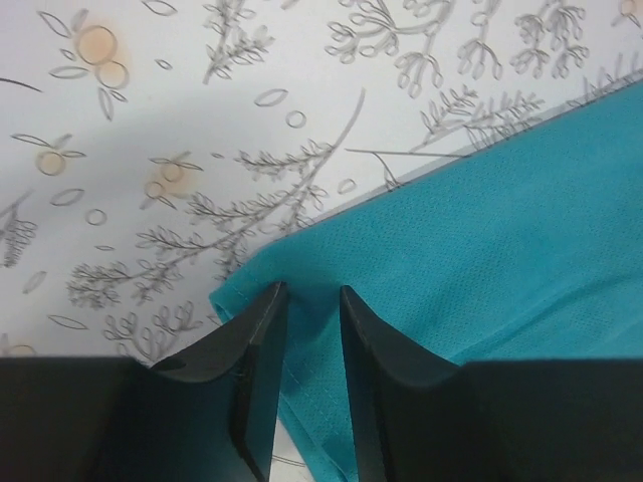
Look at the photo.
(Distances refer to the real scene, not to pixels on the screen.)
* **Euclidean the point at (x=142, y=341)–the point at (x=602, y=92):** 8.0 in
* **the point at (x=175, y=194) camera distance:** 5.6 in
* **distance from camera to the point at (x=142, y=341):** 5.9 in
* **the point at (x=385, y=55) camera distance:** 5.5 in
* **distance between the point at (x=299, y=356) and the point at (x=152, y=109):** 4.2 in
* **the point at (x=126, y=147) z-depth:** 5.3 in
* **estimated depth of the point at (x=299, y=356):** 6.2 in
* **camera-to-point at (x=152, y=109) distance:** 5.3 in
